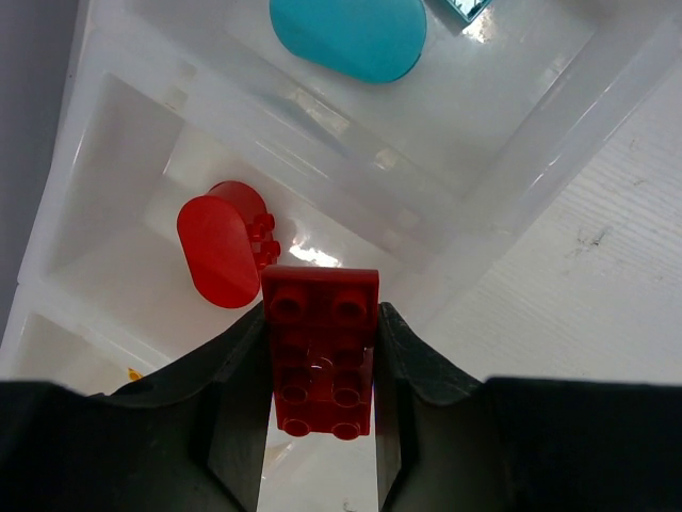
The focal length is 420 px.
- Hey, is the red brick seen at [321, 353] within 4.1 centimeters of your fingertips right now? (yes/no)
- yes
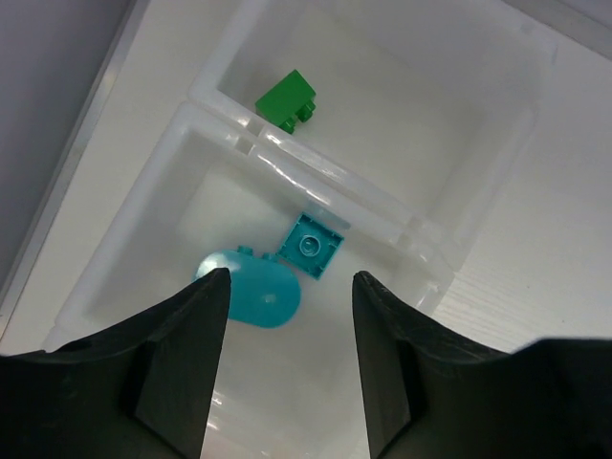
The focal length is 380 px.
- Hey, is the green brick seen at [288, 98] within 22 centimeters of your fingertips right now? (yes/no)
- yes
